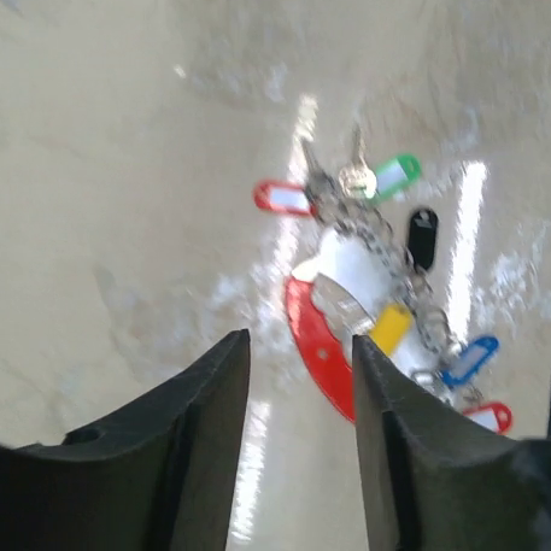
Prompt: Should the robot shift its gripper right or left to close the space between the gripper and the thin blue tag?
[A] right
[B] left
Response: [A] right

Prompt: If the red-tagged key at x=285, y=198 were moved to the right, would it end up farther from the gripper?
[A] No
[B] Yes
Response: [A] No

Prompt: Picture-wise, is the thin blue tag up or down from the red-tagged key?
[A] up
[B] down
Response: [B] down

